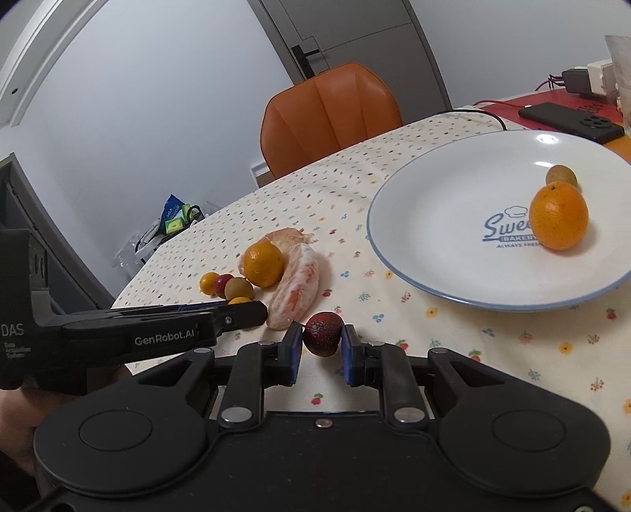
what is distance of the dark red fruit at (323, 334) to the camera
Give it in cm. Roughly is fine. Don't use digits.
Thirteen centimetres.
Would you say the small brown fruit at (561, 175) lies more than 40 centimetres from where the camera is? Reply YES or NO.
NO.
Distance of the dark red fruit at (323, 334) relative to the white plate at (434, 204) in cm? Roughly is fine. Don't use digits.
Fifteen centimetres.
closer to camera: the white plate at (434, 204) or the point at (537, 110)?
The white plate at (434, 204).
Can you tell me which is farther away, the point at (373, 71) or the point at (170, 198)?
The point at (170, 198).
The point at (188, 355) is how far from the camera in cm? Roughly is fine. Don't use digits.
Eight centimetres.
